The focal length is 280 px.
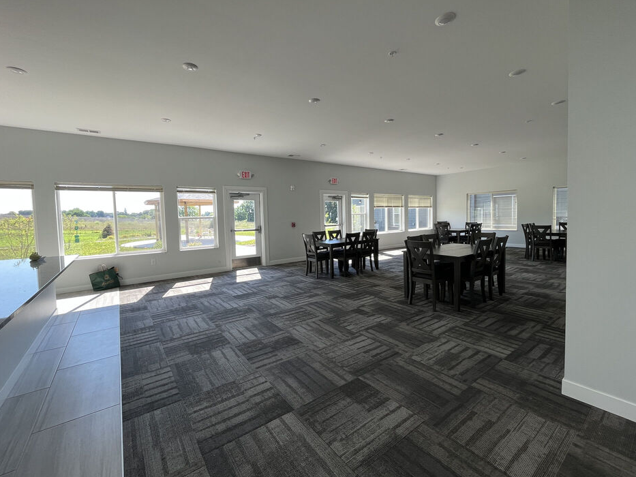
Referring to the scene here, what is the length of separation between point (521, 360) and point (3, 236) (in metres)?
7.19

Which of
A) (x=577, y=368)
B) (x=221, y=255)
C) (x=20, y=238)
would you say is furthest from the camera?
(x=221, y=255)

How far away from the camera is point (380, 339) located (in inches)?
114

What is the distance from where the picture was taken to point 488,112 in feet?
14.0

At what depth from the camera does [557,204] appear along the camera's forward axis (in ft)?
27.9

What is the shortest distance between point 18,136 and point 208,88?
377 centimetres

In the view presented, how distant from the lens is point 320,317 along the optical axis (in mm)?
3606

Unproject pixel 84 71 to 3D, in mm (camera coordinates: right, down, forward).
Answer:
(-2334, -1676, 2754)

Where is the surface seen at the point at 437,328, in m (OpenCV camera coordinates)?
(1.33, 1.00, 3.14)

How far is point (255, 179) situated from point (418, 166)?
17.9 ft

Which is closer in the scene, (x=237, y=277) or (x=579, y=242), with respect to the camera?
(x=579, y=242)

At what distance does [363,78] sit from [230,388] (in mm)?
3298

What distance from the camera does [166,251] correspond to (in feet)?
19.3

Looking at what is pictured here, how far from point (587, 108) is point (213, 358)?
340 cm

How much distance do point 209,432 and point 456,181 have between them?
1146 cm

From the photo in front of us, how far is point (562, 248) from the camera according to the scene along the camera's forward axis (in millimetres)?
6819

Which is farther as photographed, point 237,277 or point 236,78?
point 237,277

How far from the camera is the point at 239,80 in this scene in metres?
3.04

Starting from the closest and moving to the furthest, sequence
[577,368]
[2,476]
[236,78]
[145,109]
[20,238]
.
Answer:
[2,476], [577,368], [236,78], [145,109], [20,238]

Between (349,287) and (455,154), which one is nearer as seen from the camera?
(349,287)

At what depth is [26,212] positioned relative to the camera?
15.1 feet

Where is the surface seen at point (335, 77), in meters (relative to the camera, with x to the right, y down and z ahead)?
(0.19, -1.78, 3.05)

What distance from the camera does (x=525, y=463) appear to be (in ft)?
4.80
